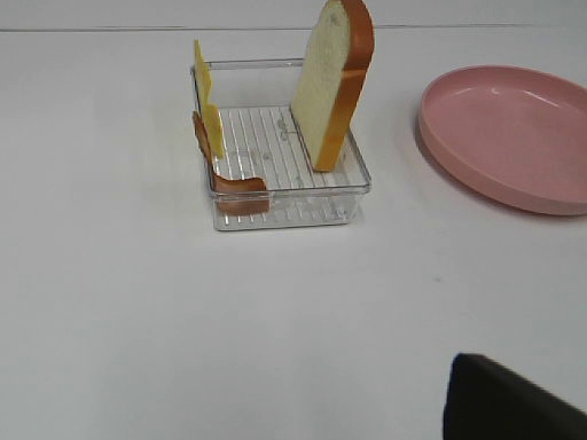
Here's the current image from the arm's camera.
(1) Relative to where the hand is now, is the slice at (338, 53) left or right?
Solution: Right, as far as I can tell.
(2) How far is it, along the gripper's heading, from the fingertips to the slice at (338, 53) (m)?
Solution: About 0.392 m.
